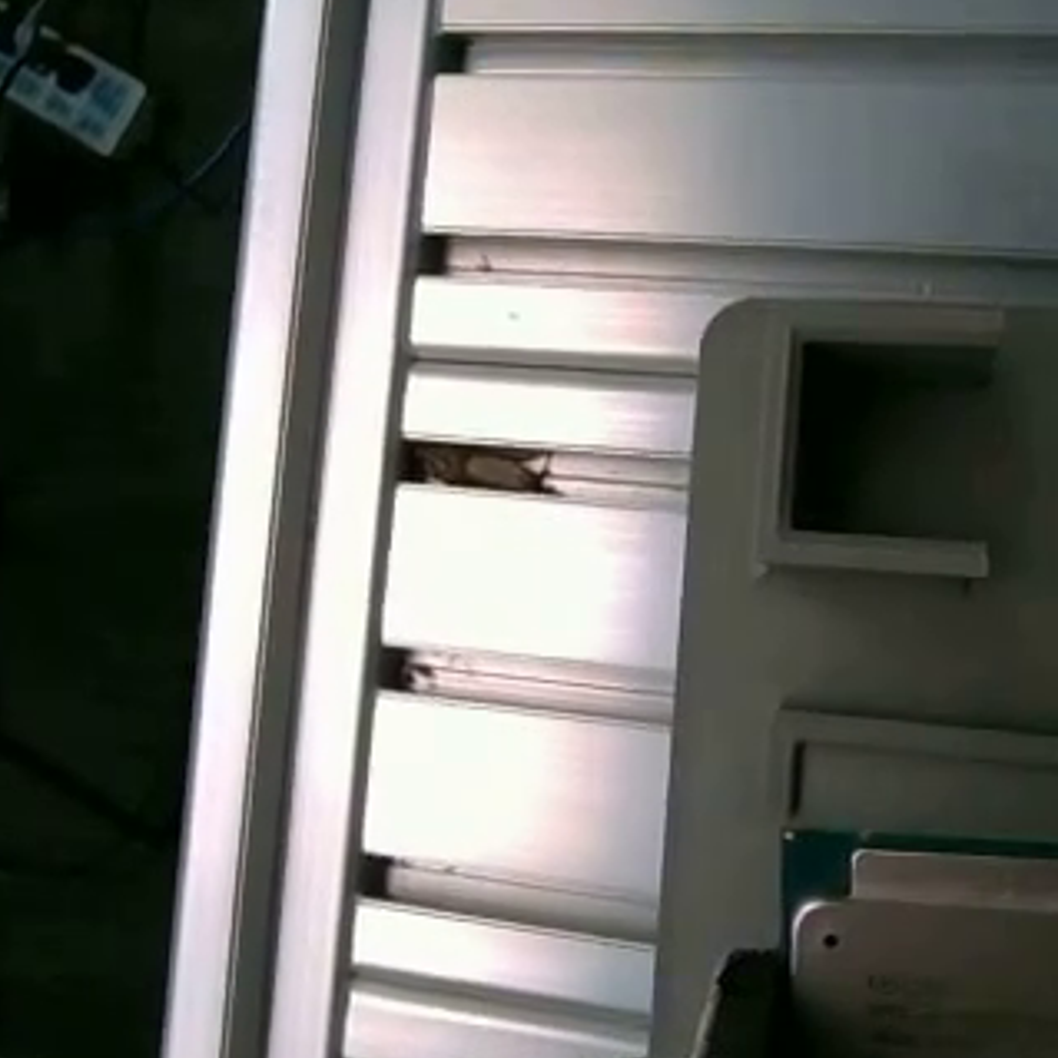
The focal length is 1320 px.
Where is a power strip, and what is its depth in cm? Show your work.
Position in the image: (64, 84)
Edges: (19, 104), (59, 35)
Apparent size = sqrt((59 - 19)^2 + (104 - 35)^2) = 80 px
Physical size ≈ 6.4 cm
Distance from the camera = focal length * physical size / apparent size = 1320 * 6.4 / 80 = 105.6 cm
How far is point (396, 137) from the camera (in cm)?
24.6
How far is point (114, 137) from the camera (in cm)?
102.9
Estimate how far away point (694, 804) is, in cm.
22.0
